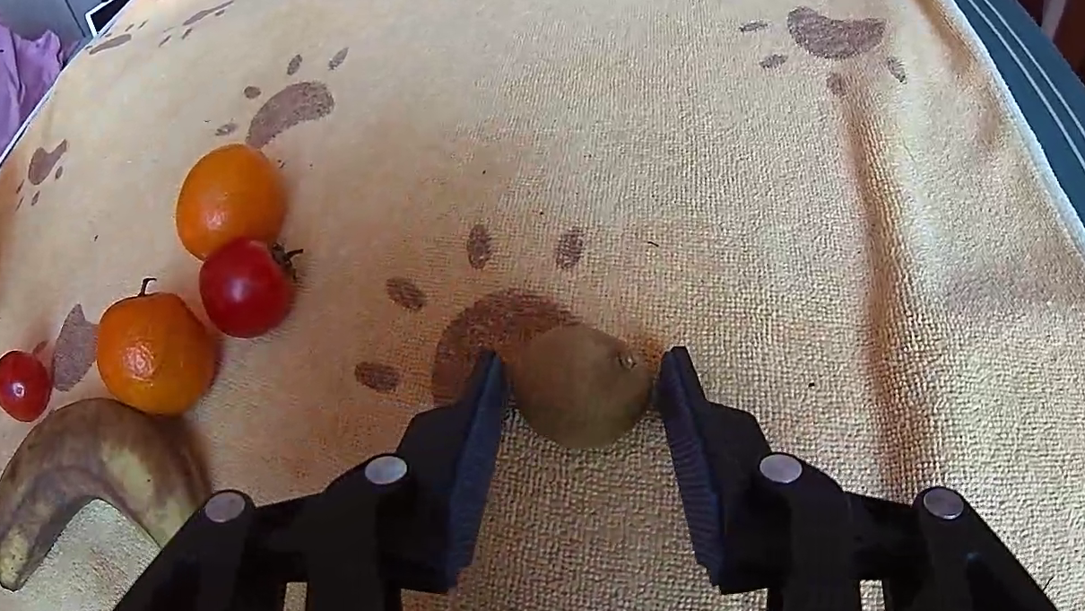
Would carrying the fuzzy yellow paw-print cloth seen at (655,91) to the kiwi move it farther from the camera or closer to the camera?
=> closer
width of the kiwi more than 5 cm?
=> no
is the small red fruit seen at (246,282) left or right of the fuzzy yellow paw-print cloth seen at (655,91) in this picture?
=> left
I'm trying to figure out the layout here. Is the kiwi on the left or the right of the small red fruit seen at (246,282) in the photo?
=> right
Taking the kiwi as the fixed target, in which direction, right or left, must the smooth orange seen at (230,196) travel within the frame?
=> right
